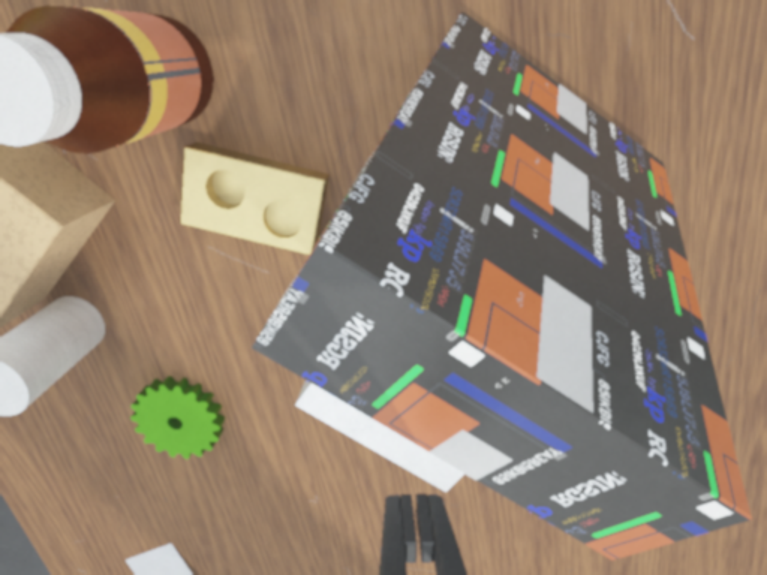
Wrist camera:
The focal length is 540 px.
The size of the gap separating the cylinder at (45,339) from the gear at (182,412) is 0.036m.
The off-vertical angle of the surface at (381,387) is 71 degrees.
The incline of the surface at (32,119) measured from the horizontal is 0 degrees.
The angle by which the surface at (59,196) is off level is 90 degrees.
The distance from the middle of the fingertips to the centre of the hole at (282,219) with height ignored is 0.070m.
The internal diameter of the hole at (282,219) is 0.019m.
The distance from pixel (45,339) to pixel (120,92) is 0.148m.
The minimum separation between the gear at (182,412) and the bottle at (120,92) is 0.142m.
